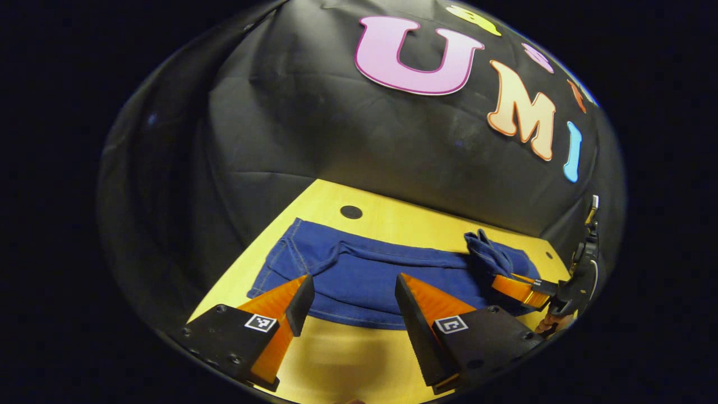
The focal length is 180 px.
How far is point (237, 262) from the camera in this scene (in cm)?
24.6

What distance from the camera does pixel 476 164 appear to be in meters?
0.399

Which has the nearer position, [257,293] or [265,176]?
[257,293]

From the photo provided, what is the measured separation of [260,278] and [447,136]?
0.518 metres

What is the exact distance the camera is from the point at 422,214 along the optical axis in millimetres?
497

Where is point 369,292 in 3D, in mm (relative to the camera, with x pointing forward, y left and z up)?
(249, -16, -155)

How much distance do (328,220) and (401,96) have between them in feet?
1.245

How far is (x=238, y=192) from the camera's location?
1.720 feet

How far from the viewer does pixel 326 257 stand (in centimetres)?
28.4

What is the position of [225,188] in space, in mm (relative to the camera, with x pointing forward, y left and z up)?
(495, 462, 63)

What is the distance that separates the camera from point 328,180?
551 millimetres

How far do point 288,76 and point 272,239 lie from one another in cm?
48.2

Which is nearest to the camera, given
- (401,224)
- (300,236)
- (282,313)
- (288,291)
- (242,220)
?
(282,313)

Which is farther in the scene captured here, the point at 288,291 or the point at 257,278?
the point at 257,278

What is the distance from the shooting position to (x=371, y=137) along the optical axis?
0.435 meters

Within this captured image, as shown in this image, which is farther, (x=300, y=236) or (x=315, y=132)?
(x=315, y=132)

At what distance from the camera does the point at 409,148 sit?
429mm

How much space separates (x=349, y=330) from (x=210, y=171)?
617 mm

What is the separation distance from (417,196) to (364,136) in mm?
250

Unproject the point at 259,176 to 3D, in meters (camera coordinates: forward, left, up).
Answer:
(0.518, 0.323, 0.106)

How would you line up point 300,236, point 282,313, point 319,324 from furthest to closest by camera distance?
point 300,236, point 319,324, point 282,313

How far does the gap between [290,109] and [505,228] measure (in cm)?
83.0

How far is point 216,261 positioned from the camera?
468 mm
